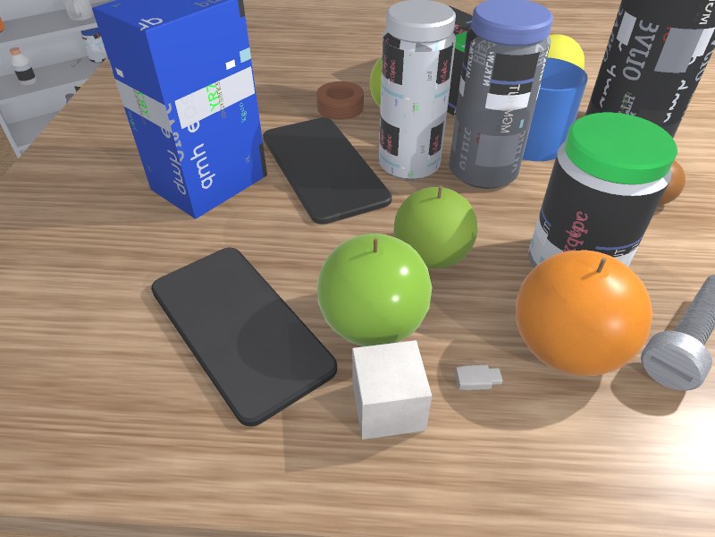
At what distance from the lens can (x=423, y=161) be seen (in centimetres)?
51.3

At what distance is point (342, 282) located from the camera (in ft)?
1.147

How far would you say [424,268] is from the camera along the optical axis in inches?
14.41

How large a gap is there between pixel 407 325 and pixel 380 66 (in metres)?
0.332

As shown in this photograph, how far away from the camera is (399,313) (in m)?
0.348

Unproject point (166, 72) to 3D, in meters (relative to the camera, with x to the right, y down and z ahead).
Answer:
(-0.138, -0.142, 0.402)

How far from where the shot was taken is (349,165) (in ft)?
1.761

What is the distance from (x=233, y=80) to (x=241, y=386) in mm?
248

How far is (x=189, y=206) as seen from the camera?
483 millimetres

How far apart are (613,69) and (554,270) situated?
0.277 metres

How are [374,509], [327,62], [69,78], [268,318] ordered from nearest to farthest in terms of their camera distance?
1. [374,509]
2. [268,318]
3. [327,62]
4. [69,78]

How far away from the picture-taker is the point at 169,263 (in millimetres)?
452

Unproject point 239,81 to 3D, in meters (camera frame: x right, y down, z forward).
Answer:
(-0.097, -0.154, 0.458)

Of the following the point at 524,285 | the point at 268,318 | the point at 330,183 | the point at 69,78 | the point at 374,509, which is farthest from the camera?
the point at 69,78

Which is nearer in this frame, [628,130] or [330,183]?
[628,130]

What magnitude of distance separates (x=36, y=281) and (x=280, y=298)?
0.198 metres

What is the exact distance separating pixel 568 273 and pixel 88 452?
31.1cm

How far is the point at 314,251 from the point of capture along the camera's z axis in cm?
46.3

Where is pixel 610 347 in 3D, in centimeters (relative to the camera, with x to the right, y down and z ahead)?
(15.0, 4.7, 32.8)

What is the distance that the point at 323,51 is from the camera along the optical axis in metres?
0.738
